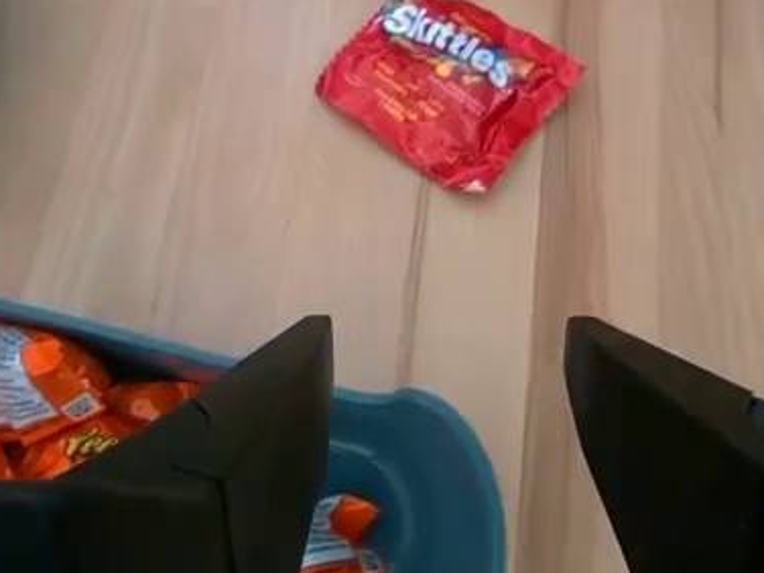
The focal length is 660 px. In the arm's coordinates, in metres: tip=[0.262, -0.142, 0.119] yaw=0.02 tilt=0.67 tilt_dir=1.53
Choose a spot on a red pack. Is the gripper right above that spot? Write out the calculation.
Red pack: pixel (448, 70)
Where the gripper would land: (433, 379)
Gap right in the picture ≈ 0.015 m
Gap up in the picture ≈ 0.127 m
Picture right, in the arm's axes = (cos(yaw), sin(yaw)) = (cos(0.02), sin(0.02)) = (1.000, 0.020)
Picture up, in the arm's axes = (-sin(yaw), cos(yaw)) = (-0.020, 1.000)
Move = gap right × picture right + gap up × picture up = 0.015 × (1.000, 0.020) + 0.127 × (-0.020, 1.000) = (0.012, 0.127) m
Goal = tip + move = (0.262, -0.142) + (0.012, 0.127) = (0.274, -0.015) m
Length of the move = √(0.012² + 0.127²) = 0.128 m
Lined up (within 0.02 m)? 0.128 ≥ 0.02, so no
